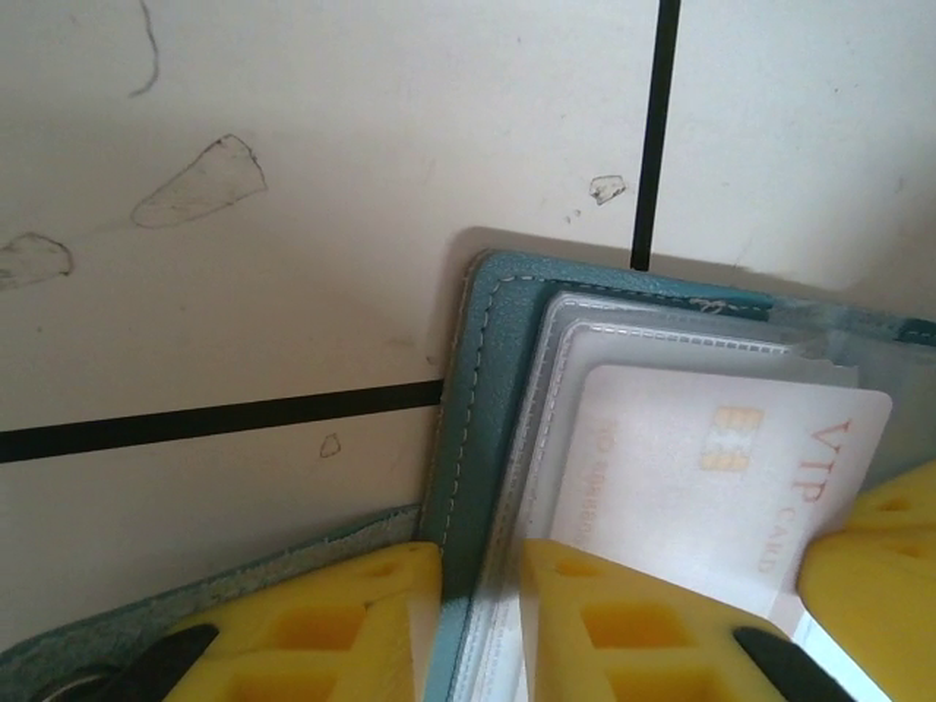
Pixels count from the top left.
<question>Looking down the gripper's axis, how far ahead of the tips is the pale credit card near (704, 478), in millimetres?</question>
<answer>8mm</answer>
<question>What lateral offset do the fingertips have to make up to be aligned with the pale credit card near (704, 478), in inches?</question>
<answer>1.5in to the right</answer>
